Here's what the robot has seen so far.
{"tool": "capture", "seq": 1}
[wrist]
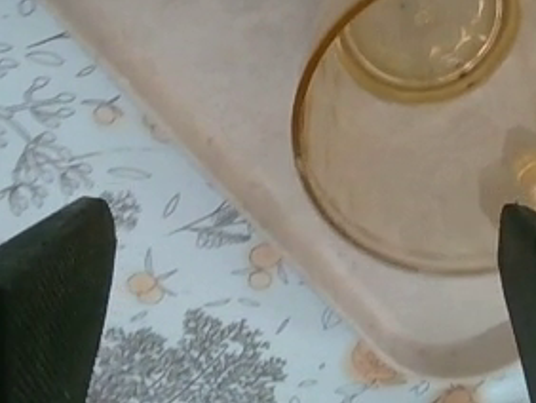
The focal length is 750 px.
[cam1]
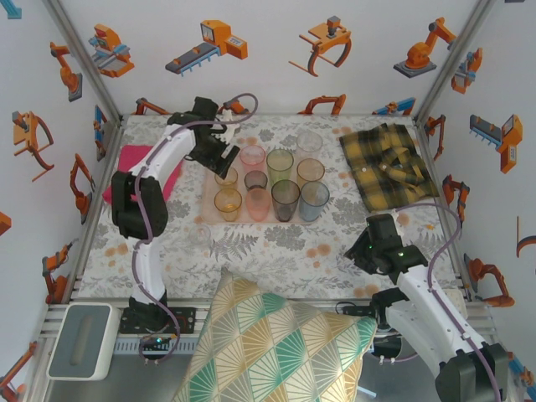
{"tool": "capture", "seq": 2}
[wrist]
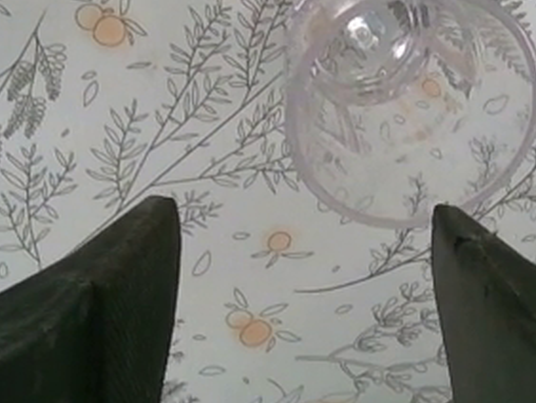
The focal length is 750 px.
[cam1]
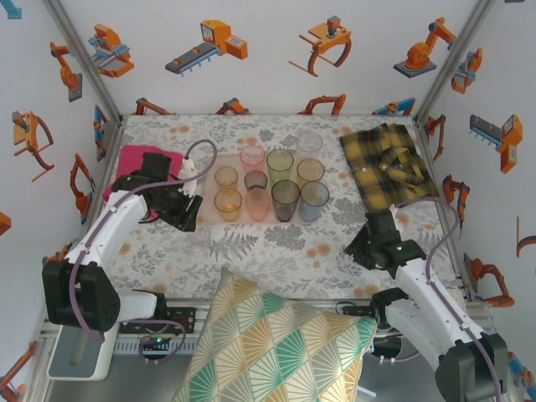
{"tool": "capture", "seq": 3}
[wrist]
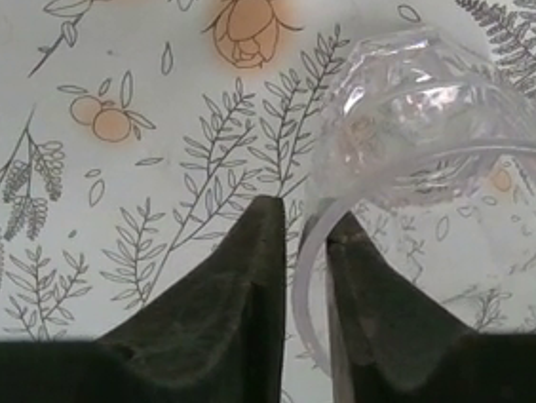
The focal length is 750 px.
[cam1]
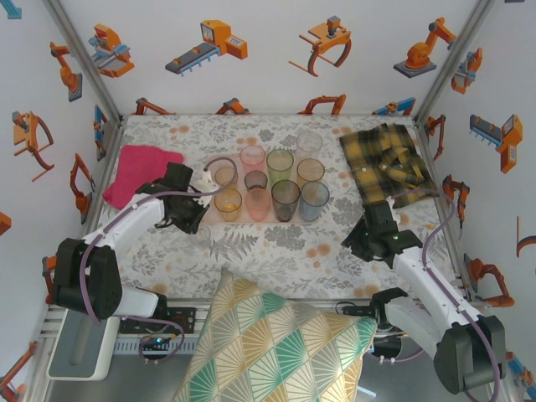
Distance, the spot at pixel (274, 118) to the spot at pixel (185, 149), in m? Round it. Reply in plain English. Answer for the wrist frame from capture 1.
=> Roughly 0.03 meters.
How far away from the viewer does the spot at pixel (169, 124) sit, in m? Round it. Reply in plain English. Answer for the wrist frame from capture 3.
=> I'd say 0.20 meters.
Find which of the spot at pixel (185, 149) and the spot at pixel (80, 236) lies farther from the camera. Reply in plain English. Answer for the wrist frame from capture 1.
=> The spot at pixel (185, 149) sits farther back.
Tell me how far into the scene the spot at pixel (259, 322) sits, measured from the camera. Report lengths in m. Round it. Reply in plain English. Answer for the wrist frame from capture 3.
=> Somewhere near 0.10 meters.
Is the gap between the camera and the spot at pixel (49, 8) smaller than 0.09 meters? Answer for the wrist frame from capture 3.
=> no
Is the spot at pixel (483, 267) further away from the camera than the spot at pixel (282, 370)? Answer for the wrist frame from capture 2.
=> no
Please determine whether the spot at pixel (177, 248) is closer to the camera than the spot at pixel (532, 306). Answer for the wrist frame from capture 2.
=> no
